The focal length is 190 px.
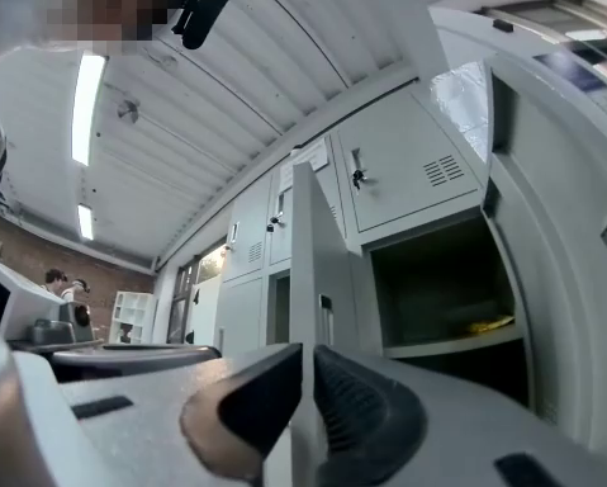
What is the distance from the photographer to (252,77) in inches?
48.14

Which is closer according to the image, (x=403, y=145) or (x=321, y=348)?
(x=321, y=348)

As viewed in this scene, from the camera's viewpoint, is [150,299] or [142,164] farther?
[150,299]

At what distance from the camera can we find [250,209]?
79.3cm

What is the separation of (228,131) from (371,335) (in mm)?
1985

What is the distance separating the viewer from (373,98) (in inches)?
47.72

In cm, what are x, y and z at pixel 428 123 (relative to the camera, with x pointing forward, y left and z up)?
(37.5, -30.2, 29.5)

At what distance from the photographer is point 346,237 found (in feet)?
1.385

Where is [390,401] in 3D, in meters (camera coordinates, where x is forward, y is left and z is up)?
(0.051, -0.030, -0.055)

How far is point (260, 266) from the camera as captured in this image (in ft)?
1.960

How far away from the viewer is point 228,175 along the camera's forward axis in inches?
83.23

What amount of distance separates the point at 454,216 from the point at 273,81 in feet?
5.433

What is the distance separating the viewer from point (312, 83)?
1.291 m

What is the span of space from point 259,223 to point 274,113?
1.349 m

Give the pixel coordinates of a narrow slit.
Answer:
(327,315)

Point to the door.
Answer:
(308, 245)

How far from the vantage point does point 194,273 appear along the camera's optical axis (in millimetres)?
3189

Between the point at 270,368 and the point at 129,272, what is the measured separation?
5.257 meters

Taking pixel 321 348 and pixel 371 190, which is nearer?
pixel 321 348
